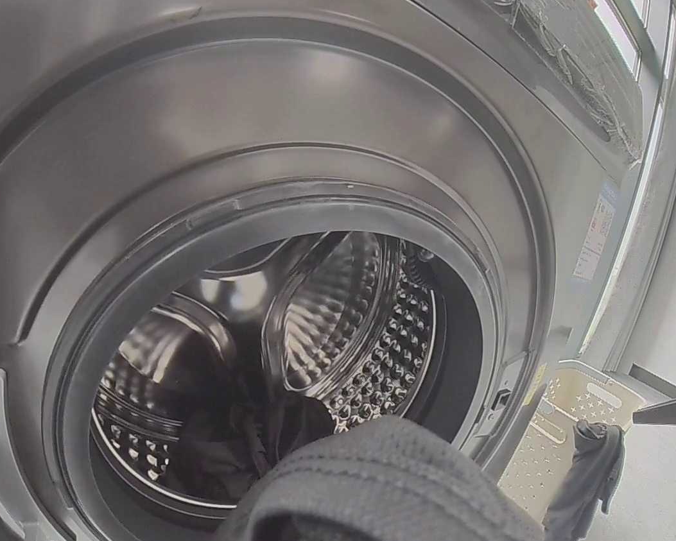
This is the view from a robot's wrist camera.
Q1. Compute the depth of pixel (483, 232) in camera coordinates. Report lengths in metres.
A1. 0.207

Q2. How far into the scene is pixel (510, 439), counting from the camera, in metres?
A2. 0.333

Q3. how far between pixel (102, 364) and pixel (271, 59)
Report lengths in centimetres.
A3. 13.9

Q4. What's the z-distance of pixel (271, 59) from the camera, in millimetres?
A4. 122

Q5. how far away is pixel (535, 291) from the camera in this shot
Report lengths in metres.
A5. 0.254

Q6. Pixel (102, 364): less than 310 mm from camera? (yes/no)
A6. yes

